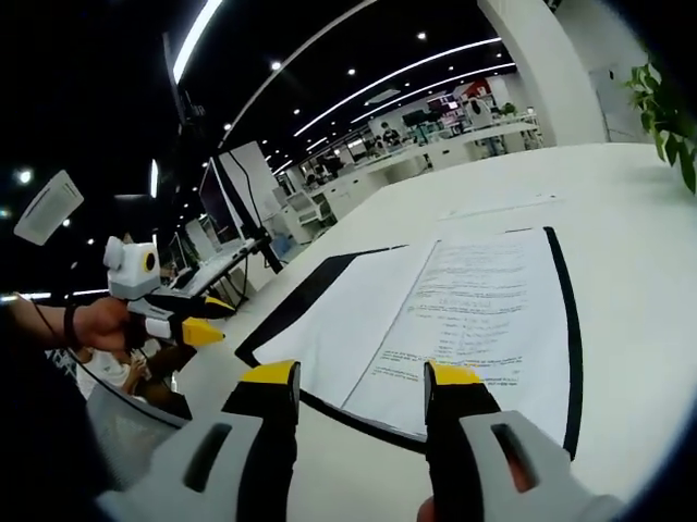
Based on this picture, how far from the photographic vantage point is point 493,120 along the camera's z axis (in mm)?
3172

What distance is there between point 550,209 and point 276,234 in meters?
4.262

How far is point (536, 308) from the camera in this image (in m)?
0.166

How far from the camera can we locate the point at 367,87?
3.961m

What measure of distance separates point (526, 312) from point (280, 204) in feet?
12.724

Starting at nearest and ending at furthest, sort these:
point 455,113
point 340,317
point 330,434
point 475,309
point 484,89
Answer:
point 330,434 < point 475,309 < point 340,317 < point 455,113 < point 484,89

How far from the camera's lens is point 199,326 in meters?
0.204

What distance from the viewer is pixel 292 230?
3620 millimetres

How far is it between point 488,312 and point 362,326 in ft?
0.484

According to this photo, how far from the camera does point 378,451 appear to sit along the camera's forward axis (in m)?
0.138

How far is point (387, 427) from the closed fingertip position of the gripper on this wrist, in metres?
0.073

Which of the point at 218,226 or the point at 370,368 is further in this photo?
the point at 218,226

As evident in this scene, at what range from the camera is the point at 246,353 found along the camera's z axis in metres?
0.347

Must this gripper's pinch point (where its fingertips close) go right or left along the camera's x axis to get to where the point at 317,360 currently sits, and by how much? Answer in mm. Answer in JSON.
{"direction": "left", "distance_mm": 51}

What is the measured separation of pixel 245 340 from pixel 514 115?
578.5 centimetres

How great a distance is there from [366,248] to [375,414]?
0.388 meters

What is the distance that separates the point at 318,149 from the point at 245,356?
19.308 ft

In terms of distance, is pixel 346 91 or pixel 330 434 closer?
pixel 330 434

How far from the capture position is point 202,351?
0.434 metres

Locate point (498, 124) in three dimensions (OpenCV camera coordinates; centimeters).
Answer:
(262.4, -264.5, 308.1)

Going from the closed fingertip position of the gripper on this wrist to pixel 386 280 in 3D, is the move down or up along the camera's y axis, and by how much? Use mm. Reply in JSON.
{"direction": "up", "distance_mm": 41}

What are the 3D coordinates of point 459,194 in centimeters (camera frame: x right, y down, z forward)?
(27.5, -19.6, 55.8)

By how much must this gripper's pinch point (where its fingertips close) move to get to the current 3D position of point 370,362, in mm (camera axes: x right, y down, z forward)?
(10, 35, 91)

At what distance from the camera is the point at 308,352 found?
27.4 centimetres

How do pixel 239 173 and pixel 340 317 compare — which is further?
pixel 239 173

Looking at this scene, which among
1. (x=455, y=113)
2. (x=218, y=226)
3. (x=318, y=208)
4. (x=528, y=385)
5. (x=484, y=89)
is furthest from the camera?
(x=484, y=89)

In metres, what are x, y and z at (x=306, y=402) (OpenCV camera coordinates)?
(-0.054, 0.147, 0.212)
